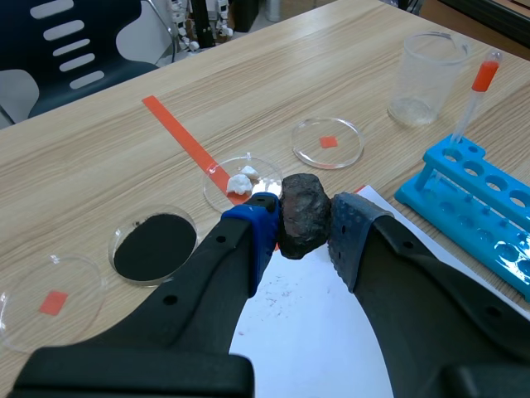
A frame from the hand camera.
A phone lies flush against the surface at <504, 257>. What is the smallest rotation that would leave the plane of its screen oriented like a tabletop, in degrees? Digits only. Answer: 2
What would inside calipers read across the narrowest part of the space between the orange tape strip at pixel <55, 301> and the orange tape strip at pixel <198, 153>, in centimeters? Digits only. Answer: 17.8
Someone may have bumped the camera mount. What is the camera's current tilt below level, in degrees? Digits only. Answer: 52
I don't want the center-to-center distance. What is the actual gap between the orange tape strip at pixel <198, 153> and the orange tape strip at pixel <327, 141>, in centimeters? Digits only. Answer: 12.2
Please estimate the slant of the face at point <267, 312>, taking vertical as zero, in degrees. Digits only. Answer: 90
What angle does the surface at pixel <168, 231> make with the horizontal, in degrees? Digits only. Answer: 2
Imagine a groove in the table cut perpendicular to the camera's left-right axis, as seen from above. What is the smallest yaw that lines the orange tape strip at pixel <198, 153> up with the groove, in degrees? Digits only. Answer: 36
